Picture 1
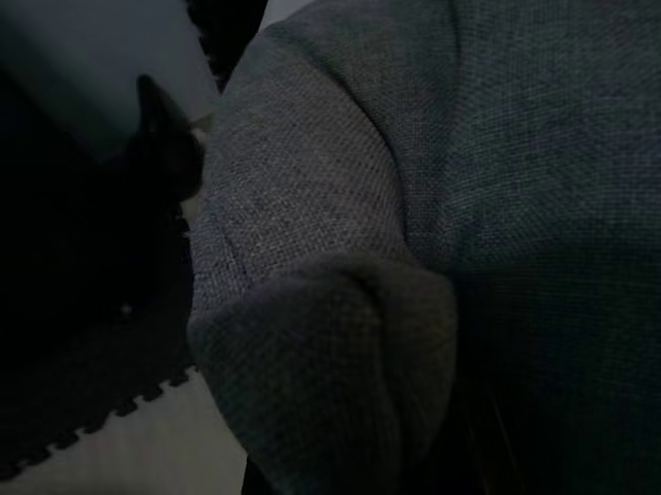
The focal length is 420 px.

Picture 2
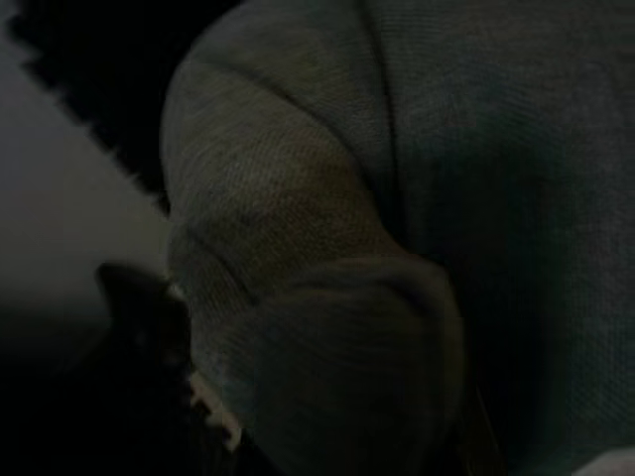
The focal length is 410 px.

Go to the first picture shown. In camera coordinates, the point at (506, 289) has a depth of eight centimetres.
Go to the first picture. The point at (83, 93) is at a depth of ninety-six centimetres.
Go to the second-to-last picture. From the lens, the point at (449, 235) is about eight centimetres away.
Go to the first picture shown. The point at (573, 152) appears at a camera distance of seven centimetres.
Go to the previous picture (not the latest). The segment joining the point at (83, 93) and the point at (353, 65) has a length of one hundred nine centimetres.
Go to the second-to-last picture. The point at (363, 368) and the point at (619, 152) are five centimetres apart.
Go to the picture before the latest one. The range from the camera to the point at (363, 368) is seven centimetres.
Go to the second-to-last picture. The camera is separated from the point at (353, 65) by ten centimetres.
